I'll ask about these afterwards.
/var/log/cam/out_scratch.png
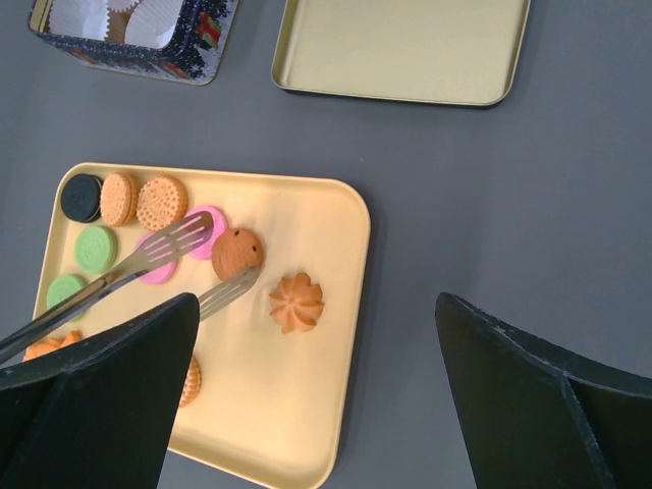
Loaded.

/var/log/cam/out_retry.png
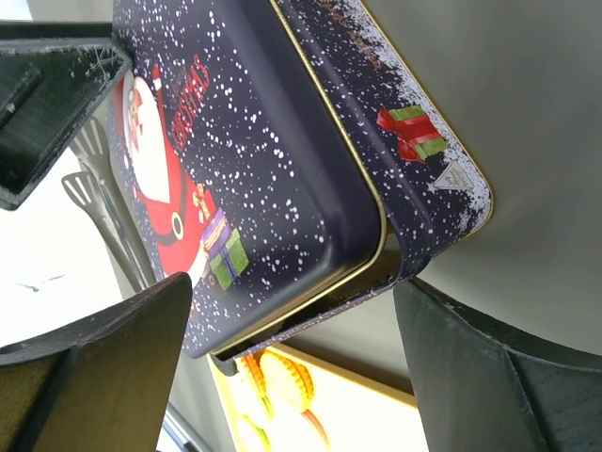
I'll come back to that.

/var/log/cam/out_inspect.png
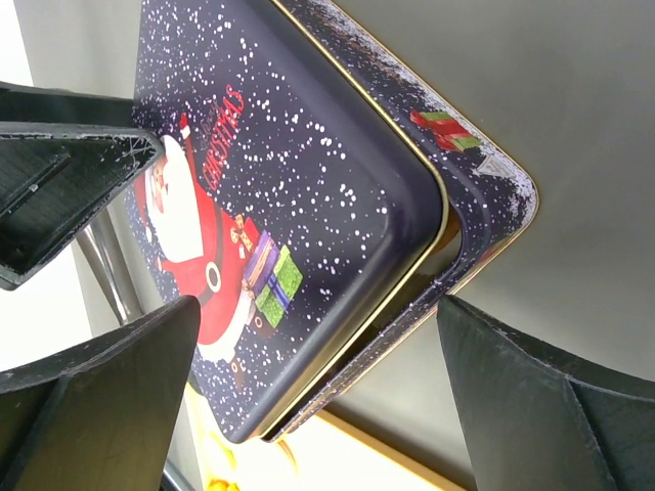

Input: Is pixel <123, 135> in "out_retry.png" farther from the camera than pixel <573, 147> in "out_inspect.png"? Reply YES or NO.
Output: YES
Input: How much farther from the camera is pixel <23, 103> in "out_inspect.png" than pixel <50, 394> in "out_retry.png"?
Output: 134 mm
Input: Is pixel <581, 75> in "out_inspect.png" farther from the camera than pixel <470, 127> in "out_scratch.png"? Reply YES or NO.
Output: NO
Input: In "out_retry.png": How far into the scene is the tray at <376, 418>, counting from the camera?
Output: ~204 mm
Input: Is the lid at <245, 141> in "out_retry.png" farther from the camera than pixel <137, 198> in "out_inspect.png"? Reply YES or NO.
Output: NO
